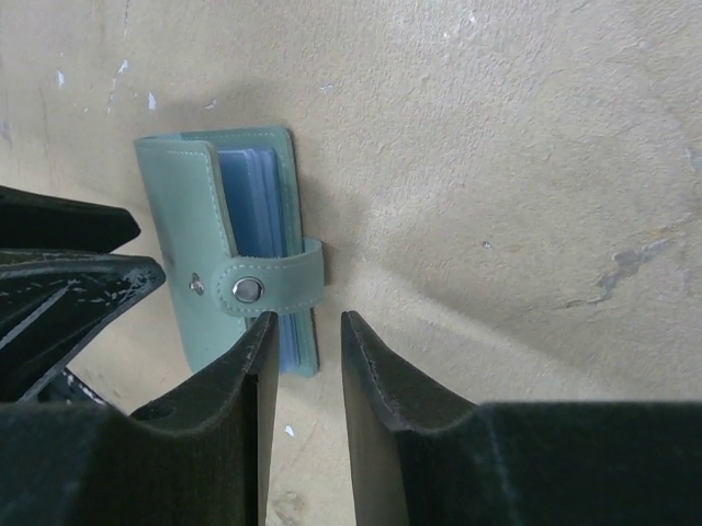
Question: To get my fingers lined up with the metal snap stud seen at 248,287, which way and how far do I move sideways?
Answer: left 2 cm

